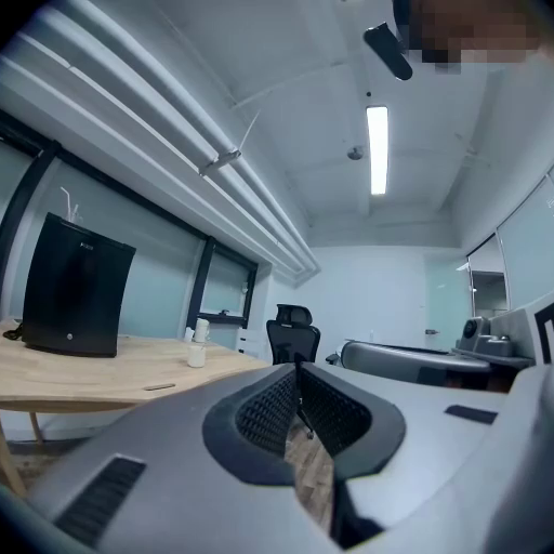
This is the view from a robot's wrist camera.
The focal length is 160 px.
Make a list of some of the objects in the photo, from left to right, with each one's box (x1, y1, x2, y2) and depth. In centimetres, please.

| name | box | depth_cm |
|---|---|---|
| white cup | [187, 344, 206, 368] | 66.3 |
| white cup | [193, 318, 209, 343] | 113.0 |
| black office chair | [266, 320, 320, 439] | 128.0 |

